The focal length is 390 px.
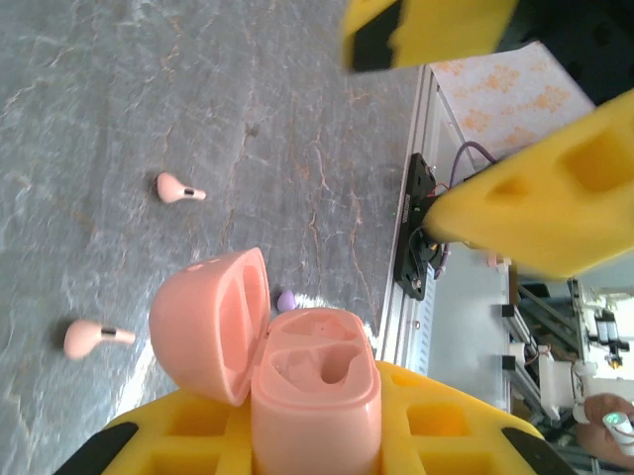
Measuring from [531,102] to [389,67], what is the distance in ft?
2.27

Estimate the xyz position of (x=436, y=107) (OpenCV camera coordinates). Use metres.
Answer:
(0.210, -0.222, 0.657)

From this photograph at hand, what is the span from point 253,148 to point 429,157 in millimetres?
387

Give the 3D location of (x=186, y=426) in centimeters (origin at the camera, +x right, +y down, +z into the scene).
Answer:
(-2.2, 3.2, 6.7)

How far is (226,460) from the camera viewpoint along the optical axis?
2.09 inches

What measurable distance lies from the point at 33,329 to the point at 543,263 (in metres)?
0.19

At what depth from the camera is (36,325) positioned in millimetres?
164

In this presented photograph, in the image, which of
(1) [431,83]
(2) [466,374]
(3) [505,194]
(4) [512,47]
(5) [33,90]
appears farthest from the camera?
(1) [431,83]

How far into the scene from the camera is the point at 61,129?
0.18 metres

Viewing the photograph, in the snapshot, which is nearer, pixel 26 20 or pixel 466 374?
pixel 26 20

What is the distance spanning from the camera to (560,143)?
0.07m

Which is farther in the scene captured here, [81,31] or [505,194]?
[81,31]

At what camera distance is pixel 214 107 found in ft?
0.85

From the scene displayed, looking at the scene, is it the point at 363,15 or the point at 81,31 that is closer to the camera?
the point at 363,15

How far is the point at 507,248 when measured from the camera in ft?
0.28

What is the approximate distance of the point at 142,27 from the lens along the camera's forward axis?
0.732 feet

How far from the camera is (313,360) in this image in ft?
0.23

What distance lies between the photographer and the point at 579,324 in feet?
9.16

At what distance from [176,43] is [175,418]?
242 mm

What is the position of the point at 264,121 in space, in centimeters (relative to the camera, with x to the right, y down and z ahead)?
(-3.7, -9.0, 29.9)

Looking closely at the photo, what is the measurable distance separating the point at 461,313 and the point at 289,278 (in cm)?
42.5

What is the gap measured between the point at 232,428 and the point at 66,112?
0.610 ft

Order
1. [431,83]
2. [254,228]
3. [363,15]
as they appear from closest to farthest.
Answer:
[363,15] < [254,228] < [431,83]
